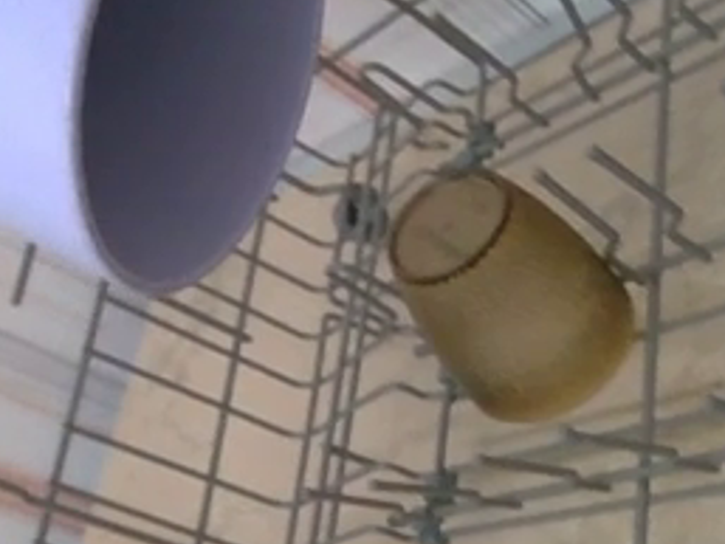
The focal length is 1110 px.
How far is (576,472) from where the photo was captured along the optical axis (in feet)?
1.48

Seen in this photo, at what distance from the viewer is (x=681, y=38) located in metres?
0.55

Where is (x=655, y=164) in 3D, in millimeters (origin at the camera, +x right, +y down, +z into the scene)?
(125, -44, 497)

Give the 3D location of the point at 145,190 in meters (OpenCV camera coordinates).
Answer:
(-0.044, -0.016, 0.227)

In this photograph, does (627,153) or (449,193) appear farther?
(627,153)

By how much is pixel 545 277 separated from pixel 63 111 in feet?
0.81

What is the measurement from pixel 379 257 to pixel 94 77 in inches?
17.07

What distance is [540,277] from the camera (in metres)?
0.39

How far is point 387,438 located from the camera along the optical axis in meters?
0.59

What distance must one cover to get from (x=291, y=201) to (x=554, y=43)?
249mm

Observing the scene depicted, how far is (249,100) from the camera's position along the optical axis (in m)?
0.23

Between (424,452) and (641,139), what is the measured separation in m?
0.18

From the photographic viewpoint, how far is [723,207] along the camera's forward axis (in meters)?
0.48

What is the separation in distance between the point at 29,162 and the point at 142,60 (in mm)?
64

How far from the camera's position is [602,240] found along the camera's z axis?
52.6 cm

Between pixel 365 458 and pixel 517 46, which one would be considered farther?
pixel 517 46

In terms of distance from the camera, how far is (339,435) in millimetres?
623

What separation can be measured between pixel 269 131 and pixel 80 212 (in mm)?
59

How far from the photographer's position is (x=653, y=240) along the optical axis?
48.3 cm

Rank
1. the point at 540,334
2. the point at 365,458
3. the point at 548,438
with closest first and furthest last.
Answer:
the point at 540,334
the point at 548,438
the point at 365,458

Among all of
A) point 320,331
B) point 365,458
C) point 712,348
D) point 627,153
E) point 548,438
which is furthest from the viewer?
point 320,331

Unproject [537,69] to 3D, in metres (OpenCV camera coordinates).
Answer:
(0.094, -0.108, 0.631)

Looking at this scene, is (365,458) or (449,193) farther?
(365,458)
